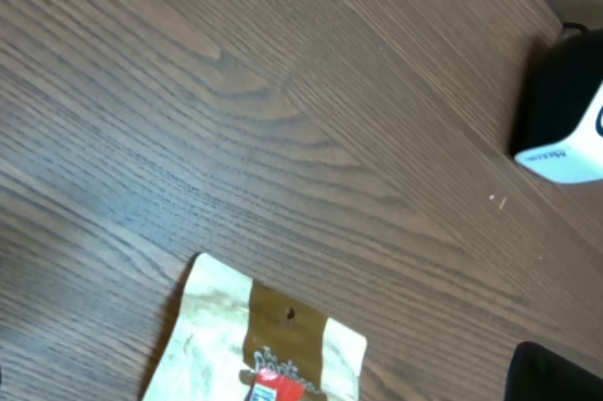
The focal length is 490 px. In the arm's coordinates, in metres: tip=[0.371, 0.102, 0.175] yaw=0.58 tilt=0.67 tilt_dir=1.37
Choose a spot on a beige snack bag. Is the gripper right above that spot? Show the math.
Beige snack bag: pixel (247, 330)
Where the gripper would land: (74, 258)
Gap right in the picture ≈ 0.094 m
Gap up in the picture ≈ -0.045 m
Picture right, in the arm's axes = (cos(yaw), sin(yaw)) = (cos(0.58), sin(0.58)) = (0.836, 0.548)
Picture up, in the arm's axes = (-sin(yaw), cos(yaw)) = (-0.548, 0.836)
Move = gap right × picture right + gap up × picture up = 0.094 × (0.836, 0.548) + (-0.045) × (-0.548, 0.836) = (0.103, 0.014) m
Target = tip + move = (0.371, 0.102) + (0.103, 0.014) = (0.474, 0.116) m
Distance to move = √(0.103² + 0.014²) = 0.104 m
Lined up (within 0.02 m)? 0.104 ≥ 0.02, so no
